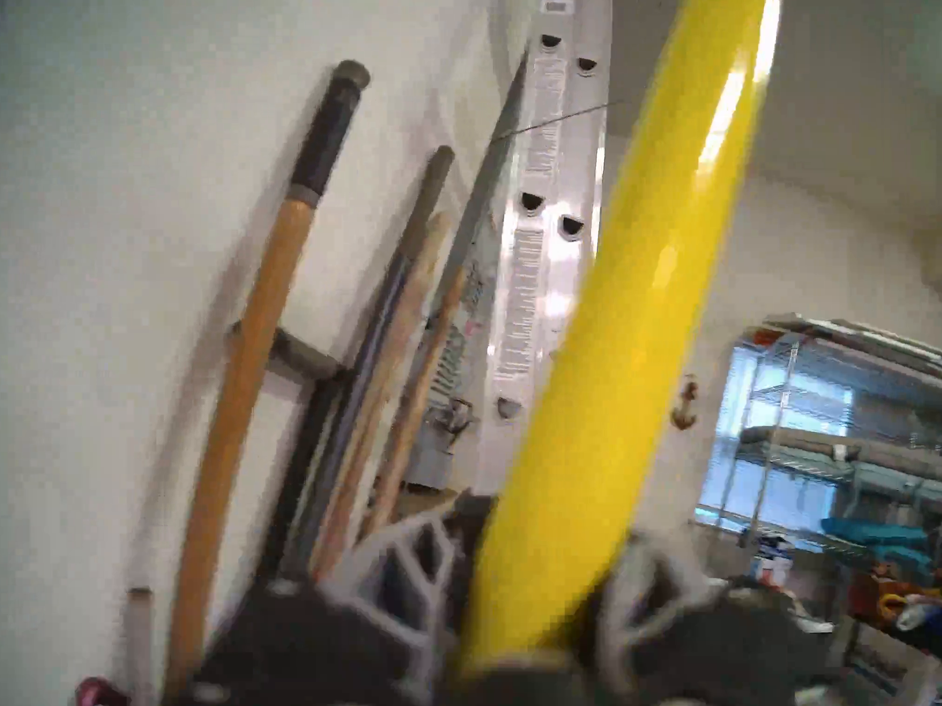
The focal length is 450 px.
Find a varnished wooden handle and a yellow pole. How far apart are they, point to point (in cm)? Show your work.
Varnished wooden handle: at (415, 402), depth ≈ 76.3 cm
Yellow pole: at (571, 491), depth ≈ 8.9 cm
Gap across the image ≈ 18.4 cm
Depth gap = 76.3 − 8.9 = 67.4 cm
Straight-line distance = √(gap across the image² + depth gap²) = √(18.4² + 67.4²) = 69.9 cm
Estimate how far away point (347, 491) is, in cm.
64.6
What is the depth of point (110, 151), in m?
0.254
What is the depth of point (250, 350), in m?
0.404
